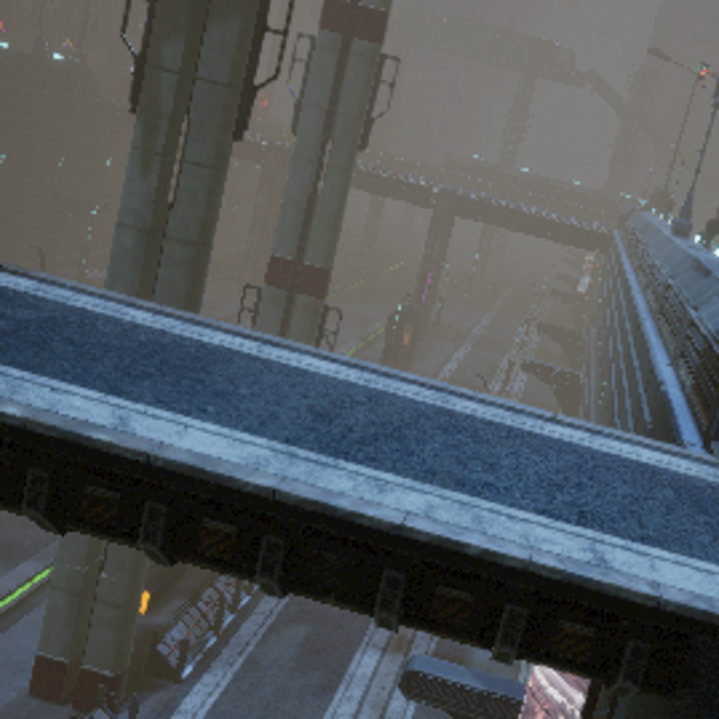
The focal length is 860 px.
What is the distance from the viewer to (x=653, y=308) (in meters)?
25.8

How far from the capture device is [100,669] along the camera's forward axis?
2302cm

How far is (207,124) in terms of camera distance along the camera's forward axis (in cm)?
1940

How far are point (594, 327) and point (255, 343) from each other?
1792 inches

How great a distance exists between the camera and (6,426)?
32.9 feet

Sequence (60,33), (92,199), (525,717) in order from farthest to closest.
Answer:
(60,33)
(92,199)
(525,717)

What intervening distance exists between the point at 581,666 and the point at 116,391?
5965mm

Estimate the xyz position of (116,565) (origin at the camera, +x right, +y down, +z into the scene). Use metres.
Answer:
(-5.46, 4.76, 22.34)

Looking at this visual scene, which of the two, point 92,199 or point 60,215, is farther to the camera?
point 92,199

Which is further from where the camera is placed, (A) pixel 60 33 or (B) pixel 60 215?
(A) pixel 60 33

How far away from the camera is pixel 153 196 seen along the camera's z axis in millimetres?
20092

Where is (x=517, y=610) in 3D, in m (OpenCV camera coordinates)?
(1.72, 2.60, 9.05)

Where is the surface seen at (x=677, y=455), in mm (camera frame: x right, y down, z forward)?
(4682, 1391, 11983)

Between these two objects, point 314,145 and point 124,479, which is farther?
point 314,145

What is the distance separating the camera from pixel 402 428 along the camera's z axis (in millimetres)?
10787

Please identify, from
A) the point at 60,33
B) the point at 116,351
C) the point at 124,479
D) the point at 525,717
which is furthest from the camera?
the point at 60,33

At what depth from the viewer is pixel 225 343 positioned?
504 inches

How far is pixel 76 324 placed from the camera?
1226cm

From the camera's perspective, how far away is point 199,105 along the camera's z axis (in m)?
19.3

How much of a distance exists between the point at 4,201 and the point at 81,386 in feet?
181

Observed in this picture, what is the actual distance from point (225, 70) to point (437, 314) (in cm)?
5439

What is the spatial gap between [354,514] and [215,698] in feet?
59.4

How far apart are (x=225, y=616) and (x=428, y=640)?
6379 mm
